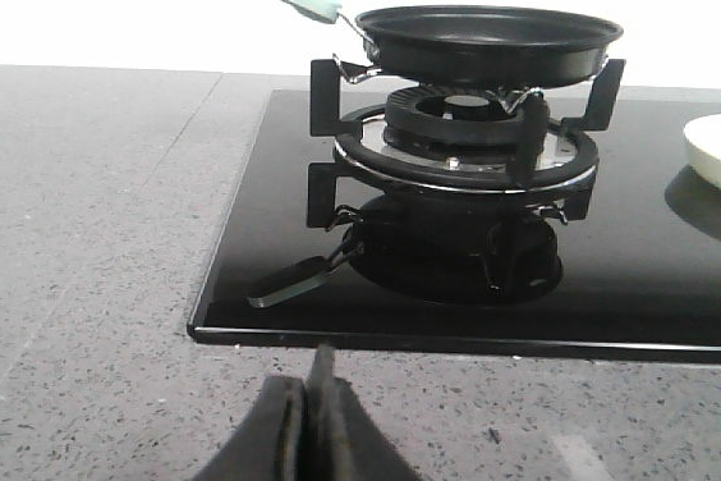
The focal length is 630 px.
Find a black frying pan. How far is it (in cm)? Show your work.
Position in the image: (481, 47)
Edge pixels: (375, 43), (605, 51)
Size in pixels = √((605 − 375)² + (51 − 43)²) = 230 px
Actual size ≈ 13.2 cm
Depth = focal length × actual size / size in pixels = 630 × 13.2 / 230 = 36.2 cm
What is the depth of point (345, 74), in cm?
40.5
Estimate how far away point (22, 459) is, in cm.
19.0
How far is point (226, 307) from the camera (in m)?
0.264
